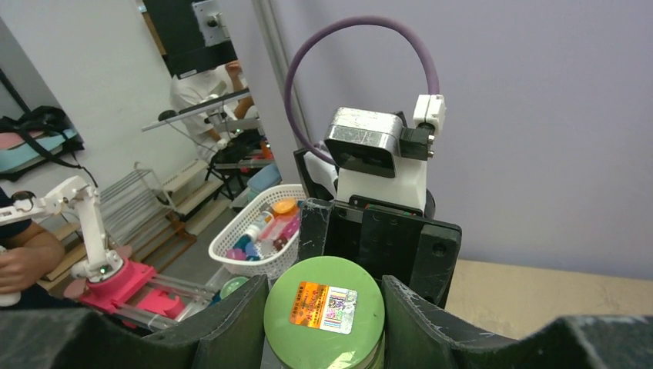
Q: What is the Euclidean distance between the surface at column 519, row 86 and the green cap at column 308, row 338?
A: It comes to 23.0 in.
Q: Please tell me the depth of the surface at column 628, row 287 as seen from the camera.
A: Roughly 24.3 in from the viewpoint.
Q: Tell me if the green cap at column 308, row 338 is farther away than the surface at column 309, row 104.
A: No.
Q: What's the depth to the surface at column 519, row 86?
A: Close to 21.8 in.
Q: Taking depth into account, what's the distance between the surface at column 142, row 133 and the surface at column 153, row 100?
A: They're about 9.9 in apart.
